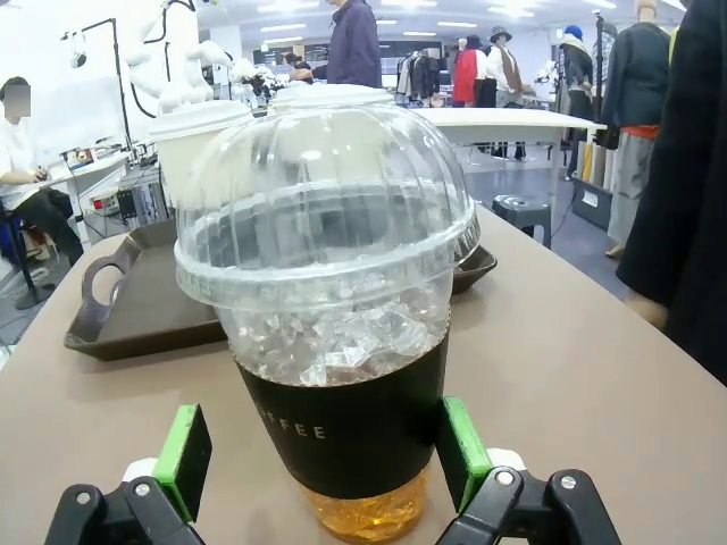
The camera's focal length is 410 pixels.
What's the distance from my viewpoint to pixel (625, 232)? Report lengths in feet. Answer in a sentence. In camera coordinates, pixel (625, 232) has a depth of 7.2 ft.
Is it pixel (574, 30) or pixel (546, 371) that's closer to the camera? Answer in a sentence. Weighing pixel (574, 30) against pixel (546, 371) for camera distance, the nearer is pixel (546, 371).
which of pixel (603, 257) and pixel (527, 70) does the camera see from farther away
Answer in a sentence. Of pixel (603, 257) and pixel (527, 70), the one sitting further away is pixel (527, 70).
Find the distance between pixel (629, 202) and the camera. Report lengths in feet. Answer in a sentence. Along the camera's viewing axis, pixel (629, 202) is 6.9 ft out.
Estimate the distance that separates pixel (625, 232) and pixel (574, 30). Report lengths in feet. Answer in a sentence. The straight-line distance between pixel (625, 232) and pixel (574, 30) is 8.2 ft.
